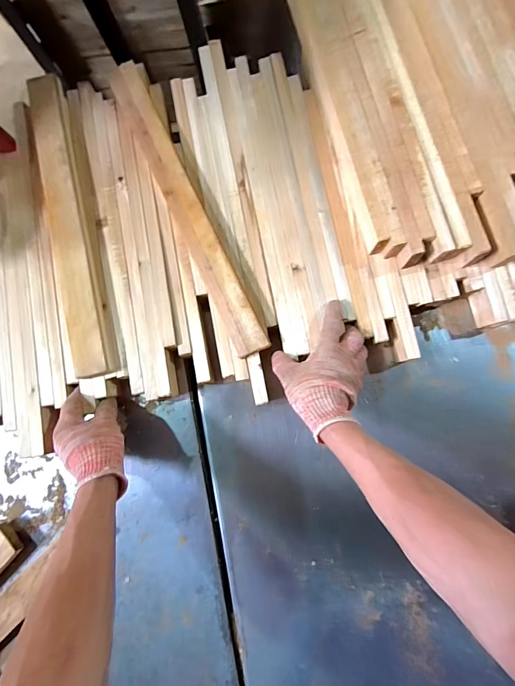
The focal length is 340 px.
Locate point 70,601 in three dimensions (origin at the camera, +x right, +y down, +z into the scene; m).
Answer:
(-0.168, 0.233, 0.307)

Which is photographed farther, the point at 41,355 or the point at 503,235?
the point at 41,355

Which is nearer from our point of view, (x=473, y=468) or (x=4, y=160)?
(x=473, y=468)

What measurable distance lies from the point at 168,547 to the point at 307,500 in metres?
0.219

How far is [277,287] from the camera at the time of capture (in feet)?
1.668

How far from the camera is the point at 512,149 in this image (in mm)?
465

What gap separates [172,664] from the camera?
0.468 m

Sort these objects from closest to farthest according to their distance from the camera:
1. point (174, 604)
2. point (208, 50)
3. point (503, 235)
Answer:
point (503, 235), point (174, 604), point (208, 50)

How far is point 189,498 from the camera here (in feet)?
1.670

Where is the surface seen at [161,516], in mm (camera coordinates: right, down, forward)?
(-144, 261, 511)

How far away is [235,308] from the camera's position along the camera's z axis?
487 mm

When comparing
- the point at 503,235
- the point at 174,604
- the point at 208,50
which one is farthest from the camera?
the point at 208,50

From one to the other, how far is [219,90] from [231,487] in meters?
0.633

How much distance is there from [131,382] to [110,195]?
29.9 centimetres

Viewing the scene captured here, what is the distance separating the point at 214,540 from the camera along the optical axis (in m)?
0.499

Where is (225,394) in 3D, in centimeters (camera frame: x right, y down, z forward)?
(-5.1, 8.2, 53.7)

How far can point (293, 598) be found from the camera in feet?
1.595

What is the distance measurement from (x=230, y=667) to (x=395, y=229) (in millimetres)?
640

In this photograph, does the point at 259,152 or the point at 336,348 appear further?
the point at 259,152

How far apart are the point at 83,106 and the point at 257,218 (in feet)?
1.175

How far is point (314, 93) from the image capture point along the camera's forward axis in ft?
1.773

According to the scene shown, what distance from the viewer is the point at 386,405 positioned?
51.9 cm

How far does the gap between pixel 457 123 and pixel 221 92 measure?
1.193ft
